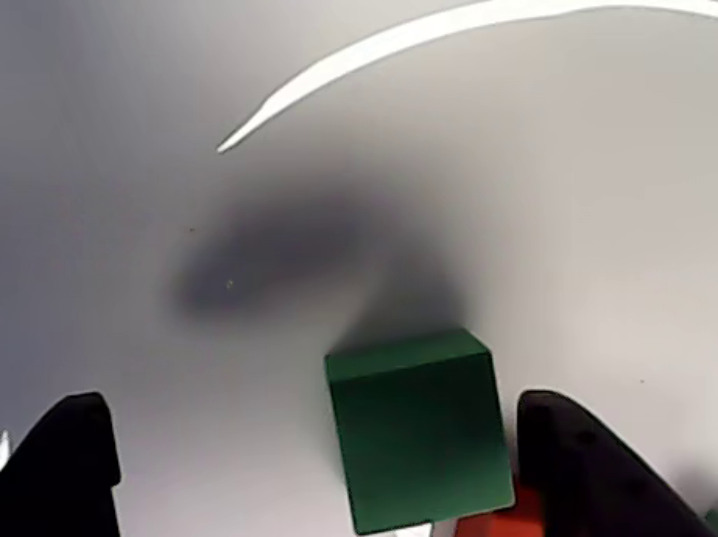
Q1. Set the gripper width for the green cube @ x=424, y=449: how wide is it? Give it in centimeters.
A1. 2.0cm.

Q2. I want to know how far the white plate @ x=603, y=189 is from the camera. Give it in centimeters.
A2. 12.1cm.

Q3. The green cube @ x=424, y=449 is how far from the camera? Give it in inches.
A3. 4.1in.

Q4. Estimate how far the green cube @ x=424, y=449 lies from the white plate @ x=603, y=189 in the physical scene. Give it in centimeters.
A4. 4.6cm.

